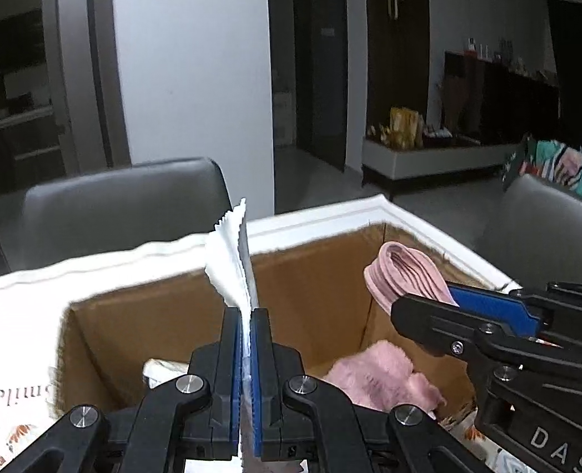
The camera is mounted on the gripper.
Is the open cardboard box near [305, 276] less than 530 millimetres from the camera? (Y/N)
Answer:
Y
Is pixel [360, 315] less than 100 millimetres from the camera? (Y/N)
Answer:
N
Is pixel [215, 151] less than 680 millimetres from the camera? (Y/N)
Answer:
N
